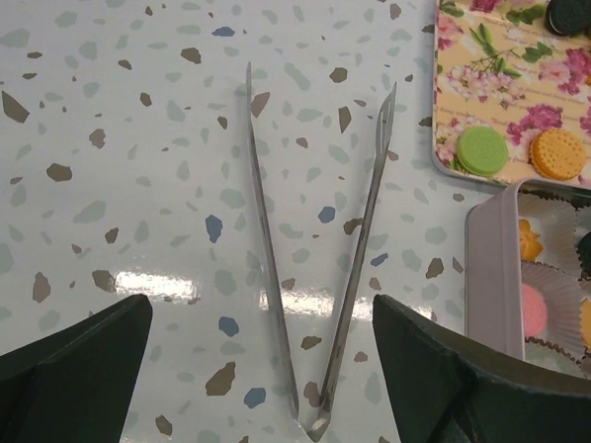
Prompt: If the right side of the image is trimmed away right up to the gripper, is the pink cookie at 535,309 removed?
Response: yes

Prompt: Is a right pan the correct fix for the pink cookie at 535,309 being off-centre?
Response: yes

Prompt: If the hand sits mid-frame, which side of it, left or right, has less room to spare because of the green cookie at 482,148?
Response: right

